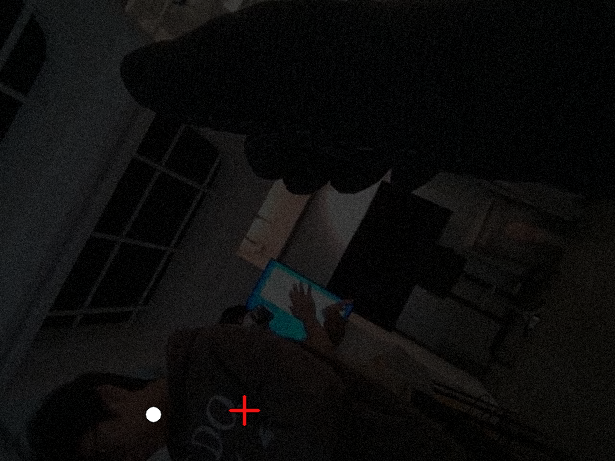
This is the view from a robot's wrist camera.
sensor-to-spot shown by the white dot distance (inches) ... 26.5
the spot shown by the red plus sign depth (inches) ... 24.6
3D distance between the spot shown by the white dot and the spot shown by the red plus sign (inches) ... 7.0
